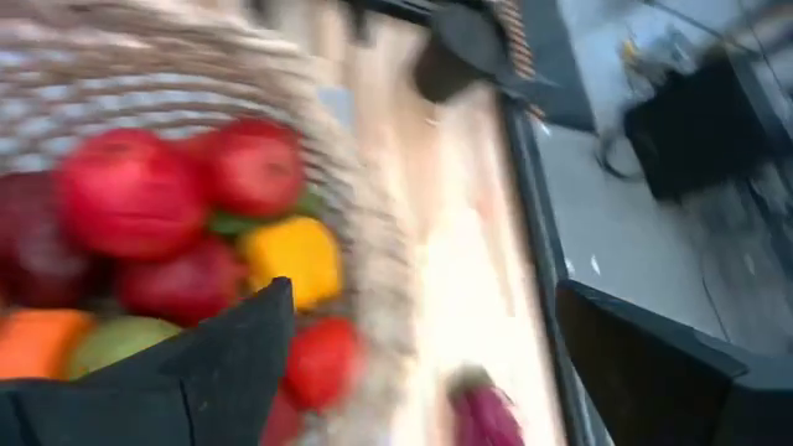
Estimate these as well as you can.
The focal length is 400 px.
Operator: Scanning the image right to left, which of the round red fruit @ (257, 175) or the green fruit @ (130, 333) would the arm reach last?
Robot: The green fruit
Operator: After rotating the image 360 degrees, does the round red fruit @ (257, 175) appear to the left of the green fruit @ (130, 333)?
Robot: No
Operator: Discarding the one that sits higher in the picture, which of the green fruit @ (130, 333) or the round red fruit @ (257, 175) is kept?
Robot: The green fruit
